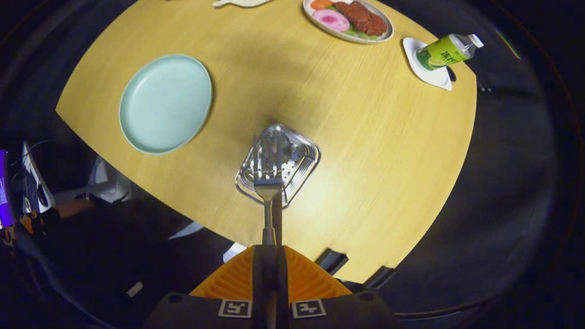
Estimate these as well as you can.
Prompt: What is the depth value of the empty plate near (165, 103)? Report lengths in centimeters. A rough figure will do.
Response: 29

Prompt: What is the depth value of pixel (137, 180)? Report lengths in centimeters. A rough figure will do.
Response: 30

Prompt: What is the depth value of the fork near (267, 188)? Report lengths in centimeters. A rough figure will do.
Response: 17

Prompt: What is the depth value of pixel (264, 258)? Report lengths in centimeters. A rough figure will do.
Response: 11

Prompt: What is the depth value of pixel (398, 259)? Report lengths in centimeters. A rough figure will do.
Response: 36

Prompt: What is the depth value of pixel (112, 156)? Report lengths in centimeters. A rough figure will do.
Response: 29

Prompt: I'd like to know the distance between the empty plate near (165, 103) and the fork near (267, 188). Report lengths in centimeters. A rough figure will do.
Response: 28

